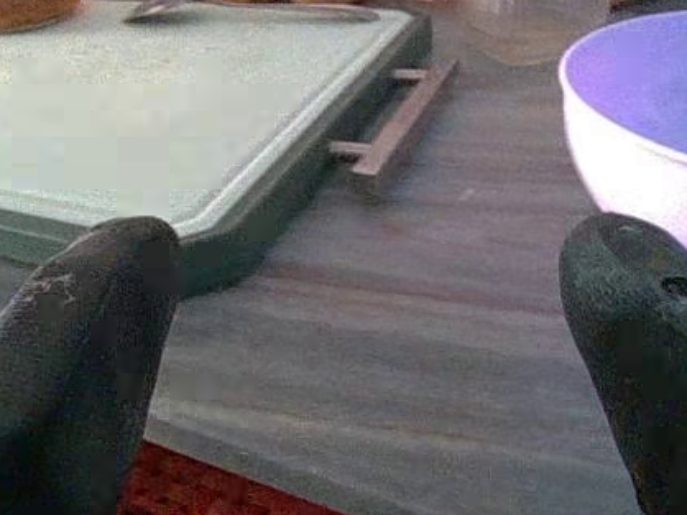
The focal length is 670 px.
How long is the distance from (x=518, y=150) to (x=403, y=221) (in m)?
0.073

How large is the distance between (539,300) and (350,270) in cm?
6.5

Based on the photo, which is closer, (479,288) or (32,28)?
(479,288)

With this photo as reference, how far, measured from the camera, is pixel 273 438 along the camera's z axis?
18.6 centimetres

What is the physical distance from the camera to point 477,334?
0.209 metres

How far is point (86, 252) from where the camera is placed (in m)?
0.080

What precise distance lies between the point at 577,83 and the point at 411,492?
0.472ft

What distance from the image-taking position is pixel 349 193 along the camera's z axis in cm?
27.8

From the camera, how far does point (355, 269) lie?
23.9 cm

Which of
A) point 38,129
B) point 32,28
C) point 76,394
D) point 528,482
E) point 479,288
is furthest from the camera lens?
point 32,28

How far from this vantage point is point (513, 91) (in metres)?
0.348

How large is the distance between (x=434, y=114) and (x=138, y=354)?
269 millimetres

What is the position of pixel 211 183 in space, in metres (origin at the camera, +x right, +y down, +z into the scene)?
(-0.051, -0.029, 0.257)

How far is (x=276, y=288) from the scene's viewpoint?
9.21 inches

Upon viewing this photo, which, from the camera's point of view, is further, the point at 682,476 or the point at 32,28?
the point at 32,28

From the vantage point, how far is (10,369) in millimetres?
61

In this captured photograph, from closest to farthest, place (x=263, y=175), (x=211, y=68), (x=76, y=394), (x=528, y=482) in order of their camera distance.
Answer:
1. (x=76, y=394)
2. (x=528, y=482)
3. (x=263, y=175)
4. (x=211, y=68)

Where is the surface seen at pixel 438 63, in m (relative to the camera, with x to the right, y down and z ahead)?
(0.051, -0.105, 0.355)

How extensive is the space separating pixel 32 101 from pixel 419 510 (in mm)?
298

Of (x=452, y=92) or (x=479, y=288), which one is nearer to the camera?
(x=479, y=288)

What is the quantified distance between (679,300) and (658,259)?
0.010 metres

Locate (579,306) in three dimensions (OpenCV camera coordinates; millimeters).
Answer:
(32, 7, 91)

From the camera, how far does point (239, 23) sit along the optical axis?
424mm
